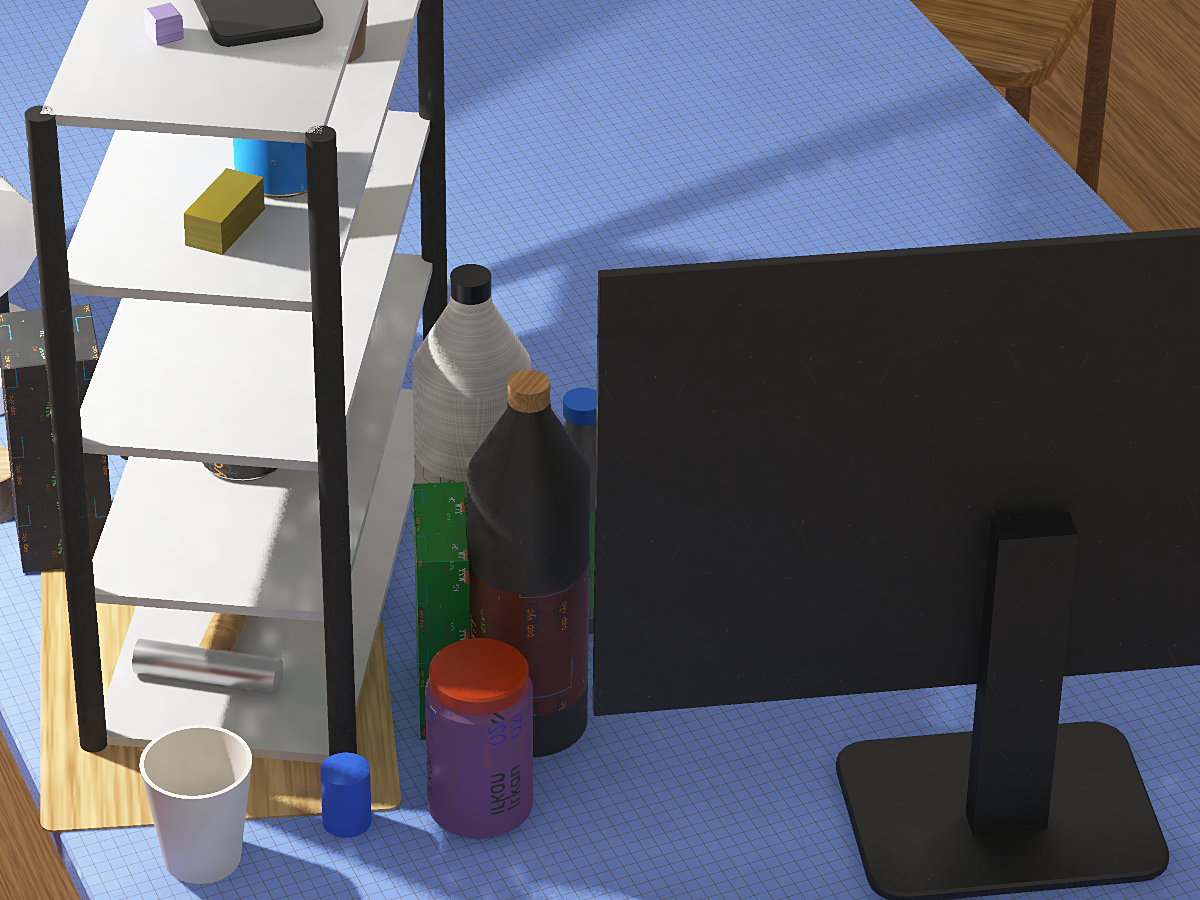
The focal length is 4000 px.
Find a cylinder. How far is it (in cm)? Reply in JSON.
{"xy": [346, 795], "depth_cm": 286.2}
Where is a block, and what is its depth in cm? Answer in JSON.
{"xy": [224, 211], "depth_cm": 274.3}
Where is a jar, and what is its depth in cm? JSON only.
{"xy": [479, 738], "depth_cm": 282.5}
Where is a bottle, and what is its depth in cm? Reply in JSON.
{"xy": [534, 555], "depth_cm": 284.8}
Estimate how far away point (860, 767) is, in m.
2.942
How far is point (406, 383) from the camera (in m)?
3.340
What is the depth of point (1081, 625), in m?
2.813
